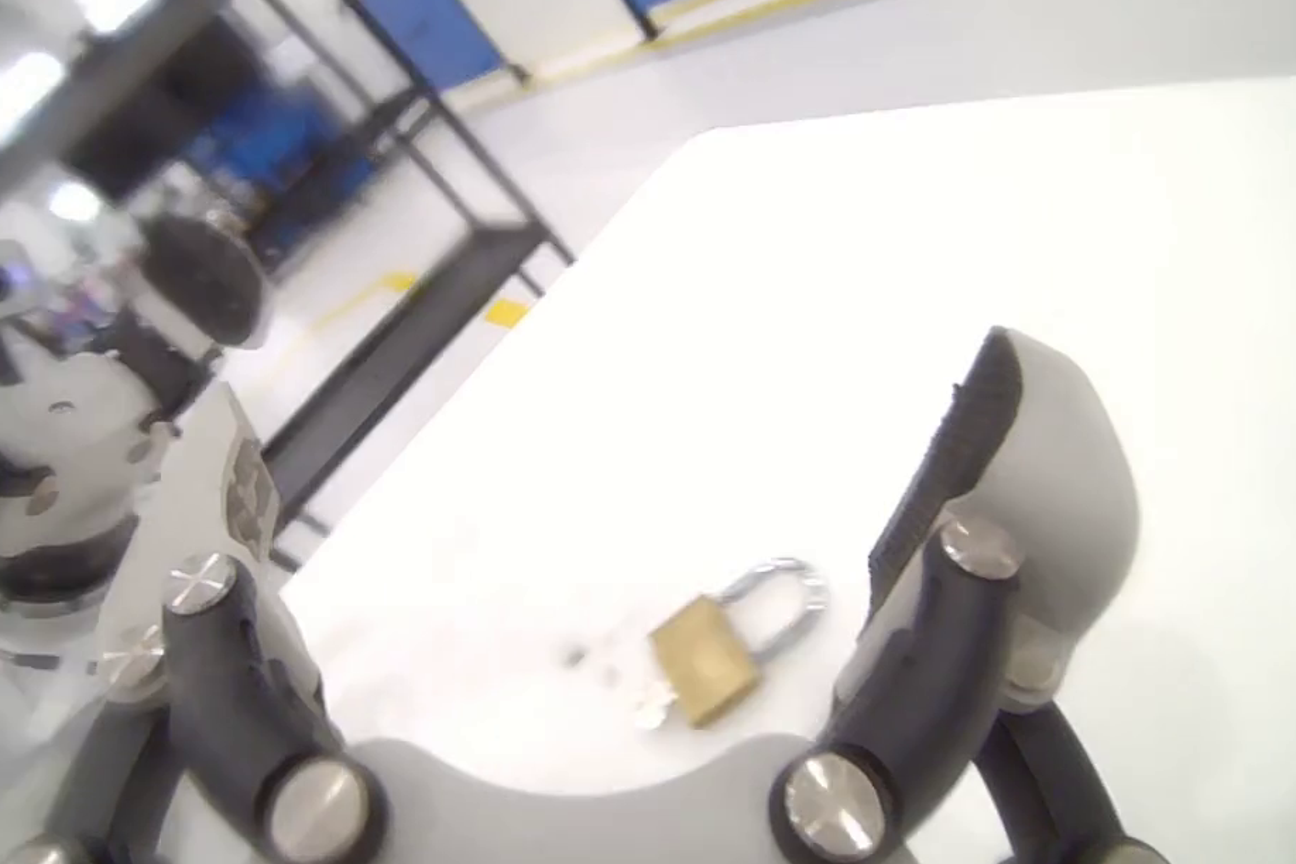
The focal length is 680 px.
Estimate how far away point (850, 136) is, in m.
0.496
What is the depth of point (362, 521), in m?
0.534
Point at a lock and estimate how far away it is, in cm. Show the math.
Pixel: (709, 667)
Endpoints: (693, 599), (758, 681)
Apparent size = √((758 − 693)² + (681 − 599)²) = 105 px
Physical size ≈ 4.4 cm
Depth = focal length × physical size ÷ apparent size = 680 × 4.4 ÷ 105 = 28.5 cm
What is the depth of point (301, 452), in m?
1.200
